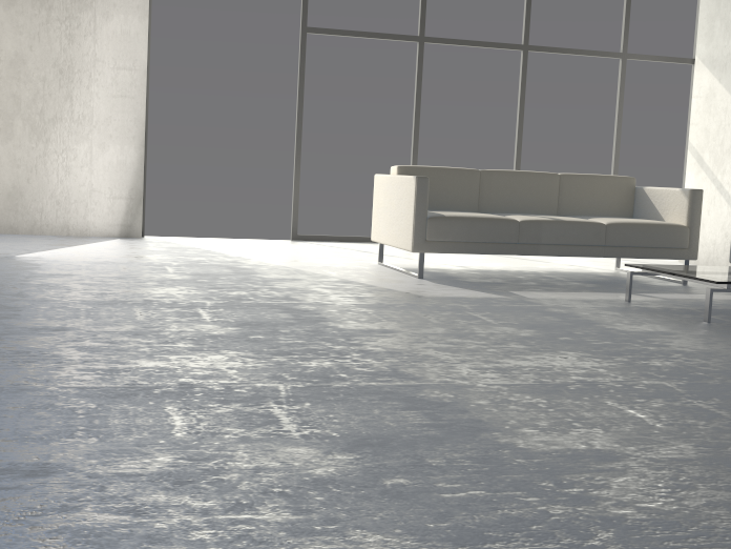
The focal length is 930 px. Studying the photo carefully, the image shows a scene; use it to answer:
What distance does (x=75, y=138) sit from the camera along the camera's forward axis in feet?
23.0

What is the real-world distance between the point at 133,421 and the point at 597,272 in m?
4.75

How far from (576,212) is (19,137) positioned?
4.12m

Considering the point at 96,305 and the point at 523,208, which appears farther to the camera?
the point at 523,208

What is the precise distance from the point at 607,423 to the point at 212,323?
1.64m

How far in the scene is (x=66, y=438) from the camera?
1971 mm

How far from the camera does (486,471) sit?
6.36 ft

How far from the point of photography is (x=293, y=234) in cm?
778

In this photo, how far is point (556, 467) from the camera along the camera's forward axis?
200cm

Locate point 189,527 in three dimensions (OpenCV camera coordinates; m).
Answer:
(-0.29, 0.42, 1.53)

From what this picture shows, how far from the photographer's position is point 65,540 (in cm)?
145

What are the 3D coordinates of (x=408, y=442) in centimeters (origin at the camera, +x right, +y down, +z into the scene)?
(9, 38, 211)

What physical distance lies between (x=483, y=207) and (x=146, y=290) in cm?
262

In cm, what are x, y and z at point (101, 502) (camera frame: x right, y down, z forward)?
(-46, 40, 162)

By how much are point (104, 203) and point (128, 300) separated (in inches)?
133

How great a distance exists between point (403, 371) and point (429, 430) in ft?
2.12

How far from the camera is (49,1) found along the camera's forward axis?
684 centimetres

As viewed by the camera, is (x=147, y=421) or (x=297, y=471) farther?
(x=147, y=421)

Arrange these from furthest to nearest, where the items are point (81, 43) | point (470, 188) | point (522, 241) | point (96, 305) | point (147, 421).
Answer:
point (81, 43) → point (470, 188) → point (522, 241) → point (96, 305) → point (147, 421)

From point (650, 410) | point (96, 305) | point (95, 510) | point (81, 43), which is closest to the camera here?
point (95, 510)

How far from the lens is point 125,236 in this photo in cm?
722

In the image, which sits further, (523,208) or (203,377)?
(523,208)

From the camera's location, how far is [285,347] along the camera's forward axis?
10.2ft
